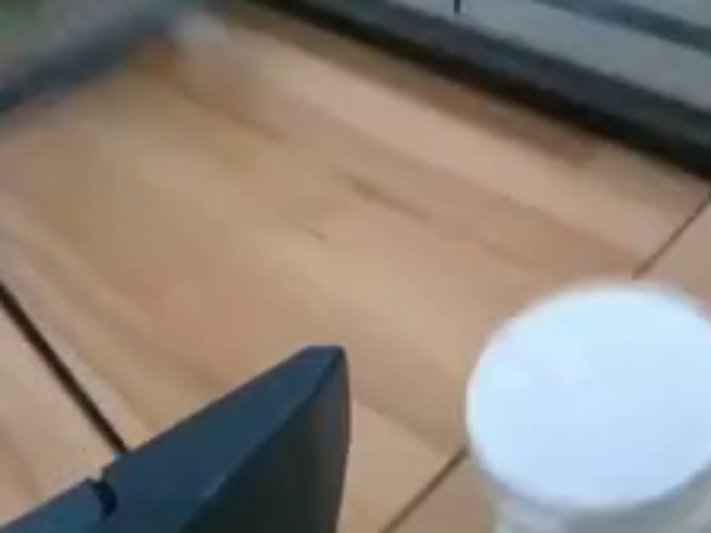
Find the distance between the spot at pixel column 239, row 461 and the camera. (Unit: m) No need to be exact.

Roughly 0.08 m.

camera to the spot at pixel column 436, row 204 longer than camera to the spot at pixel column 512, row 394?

Yes.

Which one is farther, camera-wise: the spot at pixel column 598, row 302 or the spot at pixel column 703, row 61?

The spot at pixel column 703, row 61.

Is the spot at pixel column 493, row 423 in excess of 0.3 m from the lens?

No.

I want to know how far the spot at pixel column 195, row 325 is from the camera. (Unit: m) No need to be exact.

Roughly 0.37 m.

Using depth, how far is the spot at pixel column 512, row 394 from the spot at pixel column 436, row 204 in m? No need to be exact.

Roughly 0.24 m.

